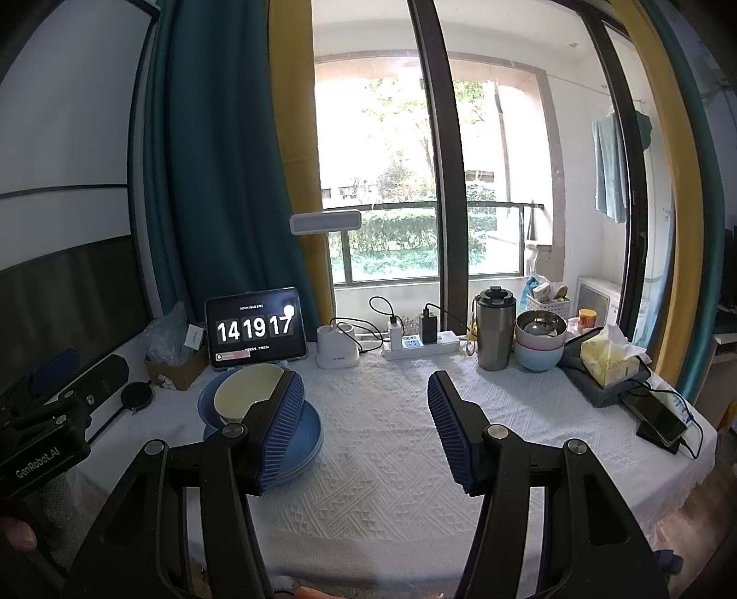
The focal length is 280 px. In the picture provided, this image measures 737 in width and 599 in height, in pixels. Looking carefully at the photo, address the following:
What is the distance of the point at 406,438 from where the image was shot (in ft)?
1.334

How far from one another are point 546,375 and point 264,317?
2.164 ft

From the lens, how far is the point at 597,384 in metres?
0.385

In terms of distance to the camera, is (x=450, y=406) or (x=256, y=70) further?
(x=256, y=70)

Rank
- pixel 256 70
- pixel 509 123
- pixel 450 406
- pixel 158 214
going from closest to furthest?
pixel 450 406 < pixel 256 70 < pixel 158 214 < pixel 509 123

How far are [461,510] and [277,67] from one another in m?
0.892

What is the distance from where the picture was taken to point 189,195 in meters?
0.581

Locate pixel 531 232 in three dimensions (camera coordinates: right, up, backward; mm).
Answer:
(1459, 597, -2125)

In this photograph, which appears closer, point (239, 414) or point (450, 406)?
point (450, 406)

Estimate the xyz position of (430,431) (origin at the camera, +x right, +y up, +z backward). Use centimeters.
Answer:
(10.6, -21.0, -41.5)

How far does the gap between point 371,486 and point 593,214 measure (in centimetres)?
269.9

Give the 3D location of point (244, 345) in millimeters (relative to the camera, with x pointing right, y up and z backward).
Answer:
(-289, -107, -634)

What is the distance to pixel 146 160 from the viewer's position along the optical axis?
49.5cm

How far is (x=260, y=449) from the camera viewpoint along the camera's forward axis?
0.073 metres

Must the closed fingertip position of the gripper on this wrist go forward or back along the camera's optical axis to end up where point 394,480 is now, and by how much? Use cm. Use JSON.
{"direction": "forward", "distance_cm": 19.9}

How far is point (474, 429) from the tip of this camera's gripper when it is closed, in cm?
6.0

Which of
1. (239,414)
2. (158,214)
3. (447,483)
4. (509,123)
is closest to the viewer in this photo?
(447,483)

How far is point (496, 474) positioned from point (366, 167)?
173.8cm

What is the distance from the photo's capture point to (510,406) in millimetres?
434

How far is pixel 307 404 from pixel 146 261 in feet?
1.831

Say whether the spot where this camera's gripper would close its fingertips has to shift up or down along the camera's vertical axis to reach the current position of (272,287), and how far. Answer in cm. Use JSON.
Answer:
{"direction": "up", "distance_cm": 7.2}

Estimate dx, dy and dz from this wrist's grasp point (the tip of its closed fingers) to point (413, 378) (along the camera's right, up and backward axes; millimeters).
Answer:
(101, -125, -441)

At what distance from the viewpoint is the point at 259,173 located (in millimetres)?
573

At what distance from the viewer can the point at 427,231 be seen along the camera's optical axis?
2143 millimetres

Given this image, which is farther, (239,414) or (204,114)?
(204,114)

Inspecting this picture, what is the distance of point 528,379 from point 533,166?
2139mm

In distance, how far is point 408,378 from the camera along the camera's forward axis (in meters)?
0.575
